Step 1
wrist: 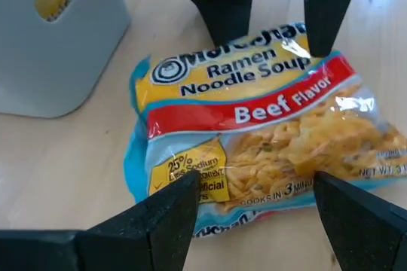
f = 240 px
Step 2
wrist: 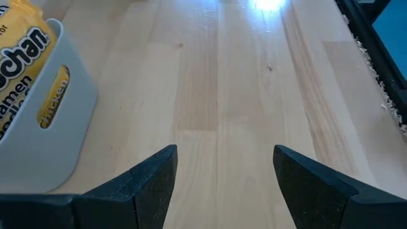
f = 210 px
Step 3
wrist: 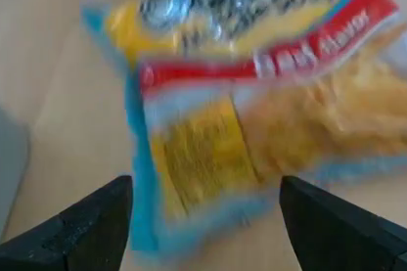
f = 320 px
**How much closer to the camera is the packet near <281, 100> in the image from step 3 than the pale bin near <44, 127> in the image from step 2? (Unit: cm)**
3.0 centimetres

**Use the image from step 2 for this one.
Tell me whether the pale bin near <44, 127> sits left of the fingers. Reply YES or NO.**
YES

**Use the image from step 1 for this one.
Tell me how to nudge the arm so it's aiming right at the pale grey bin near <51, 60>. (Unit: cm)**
Left 12.2 centimetres, up 5.0 centimetres

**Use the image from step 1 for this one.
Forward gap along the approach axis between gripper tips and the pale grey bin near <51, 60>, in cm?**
5.8 centimetres

